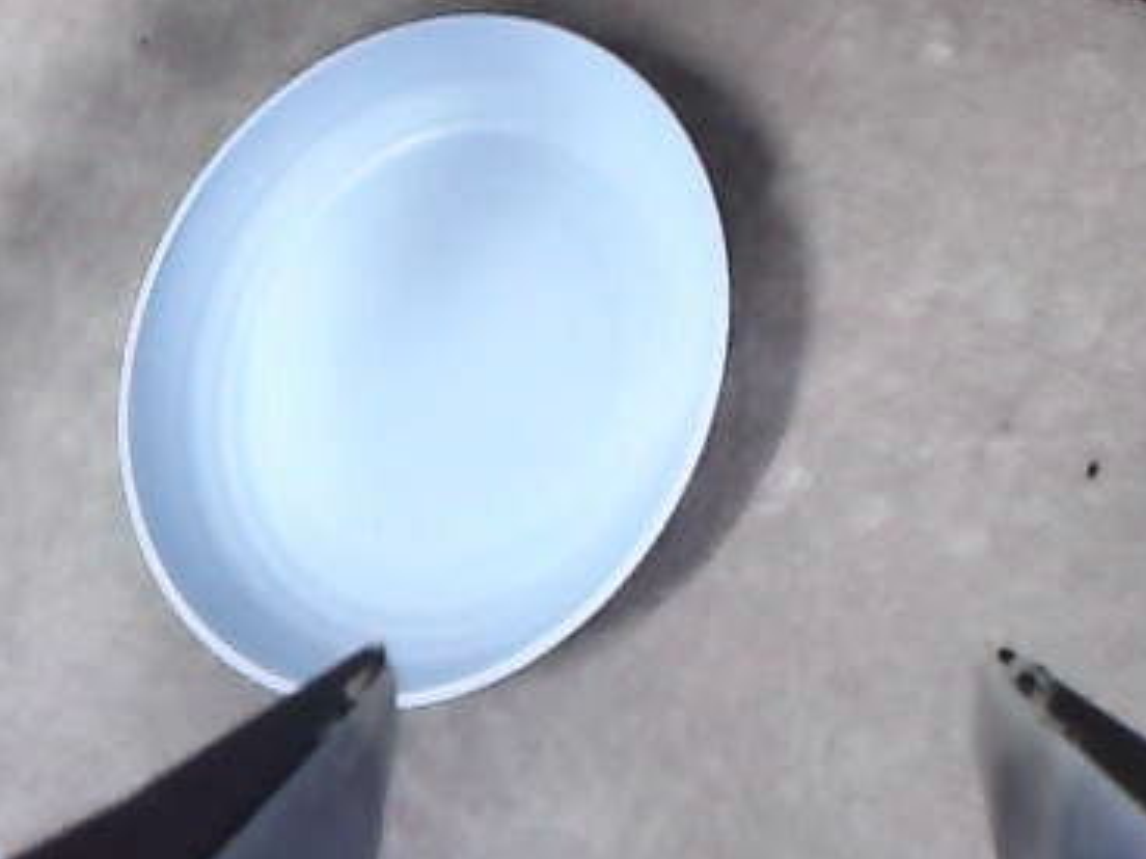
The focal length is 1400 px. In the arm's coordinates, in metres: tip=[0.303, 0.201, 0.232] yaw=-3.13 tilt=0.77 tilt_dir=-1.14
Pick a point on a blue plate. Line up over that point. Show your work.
Blue plate: pixel (425, 356)
Spot straight below the gripper: (1046, 801)
Gap right in the picture ≈ -0.173 m
Gap up in the picture ≈ 0.129 m
Picture right, in the arm's axes = (cos(yaw), sin(yaw)) = (cos(-3.13), sin(-3.13)) = (-1.000, -0.012)
Picture up, in the arm's axes = (-sin(yaw), cos(yaw)) = (0.012, -1.000)
Move = gap right · picture right + gap up · picture up = -0.173 · (-1.000, -0.012) + 0.129 · (0.012, -1.000) = (0.175, -0.127) m
Goal = tip + move = (0.303, 0.201) + (0.175, -0.127) = (0.478, 0.074) m
Length of the move = √(0.175² + (-0.127)²) = 0.216 m
Lined up before the move (within 0.02 m)? 0.216 ≥ 0.02, so no
